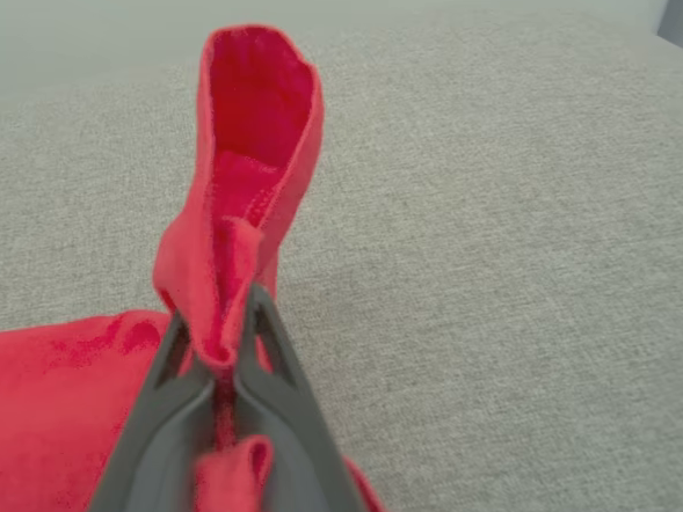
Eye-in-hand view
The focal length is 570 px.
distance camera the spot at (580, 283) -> 21.5 cm
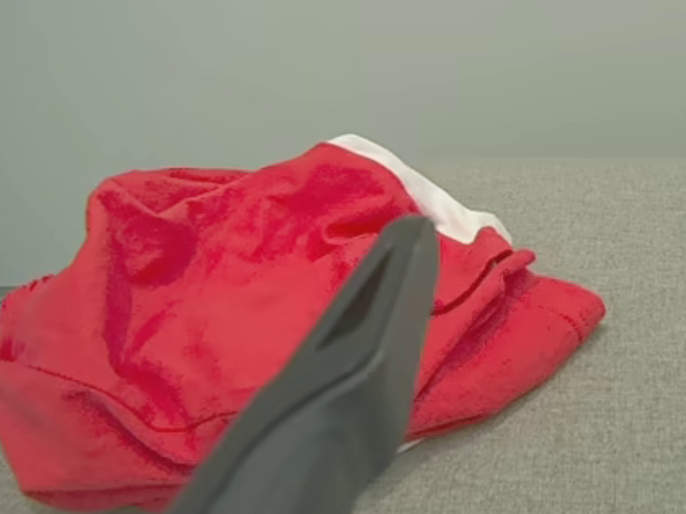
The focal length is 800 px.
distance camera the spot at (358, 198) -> 36.2 cm
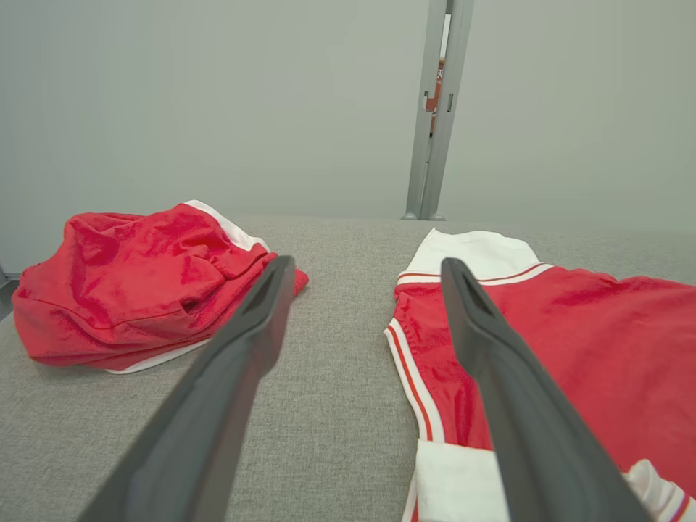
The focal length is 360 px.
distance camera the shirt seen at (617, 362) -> 25.8 cm
